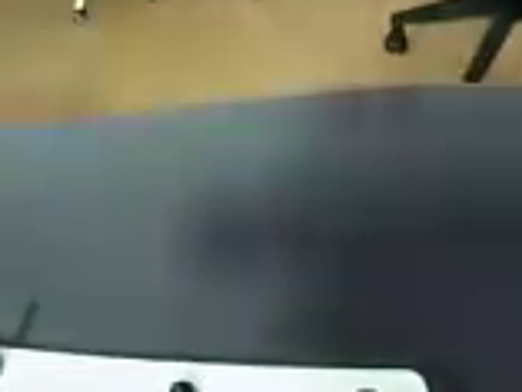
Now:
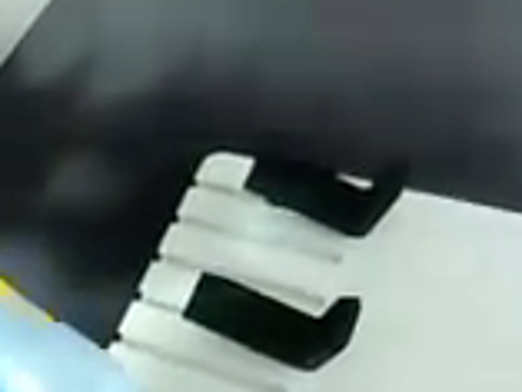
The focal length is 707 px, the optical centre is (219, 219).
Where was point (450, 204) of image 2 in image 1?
[56, 356]
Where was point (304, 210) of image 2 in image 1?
out of view
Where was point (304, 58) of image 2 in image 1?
out of view
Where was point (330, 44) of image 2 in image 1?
[12, 235]
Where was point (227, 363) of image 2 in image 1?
out of view
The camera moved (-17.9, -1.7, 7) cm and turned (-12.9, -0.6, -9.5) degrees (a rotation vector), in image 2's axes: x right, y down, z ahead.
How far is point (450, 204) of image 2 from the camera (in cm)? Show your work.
Same point in image 1: (56, 356)
Lens distortion: too large to triangulate
Depth ≈ 28.3 cm
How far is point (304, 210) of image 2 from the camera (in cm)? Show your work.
Same point in image 1: out of view, so can't triangulate
Depth ≈ 28.5 cm
